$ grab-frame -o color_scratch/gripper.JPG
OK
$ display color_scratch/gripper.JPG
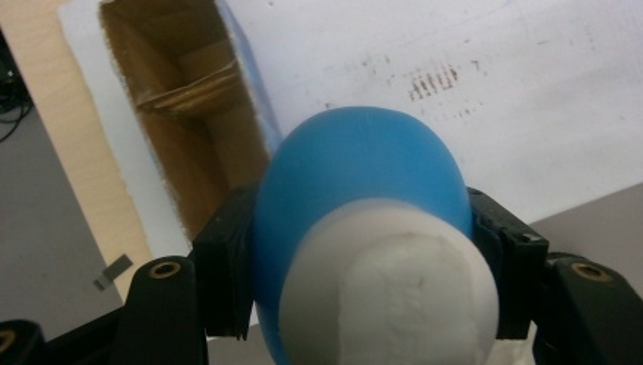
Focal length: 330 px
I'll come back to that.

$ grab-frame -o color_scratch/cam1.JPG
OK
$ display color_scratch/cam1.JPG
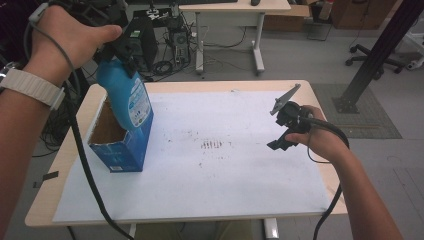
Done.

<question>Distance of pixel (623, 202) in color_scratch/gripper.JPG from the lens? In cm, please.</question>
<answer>54.8 cm</answer>
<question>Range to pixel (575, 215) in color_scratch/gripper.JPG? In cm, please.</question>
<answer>55.1 cm</answer>
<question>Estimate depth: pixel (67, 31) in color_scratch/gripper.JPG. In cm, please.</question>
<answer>44.9 cm</answer>
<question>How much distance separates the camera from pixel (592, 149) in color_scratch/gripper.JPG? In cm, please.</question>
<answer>46.6 cm</answer>
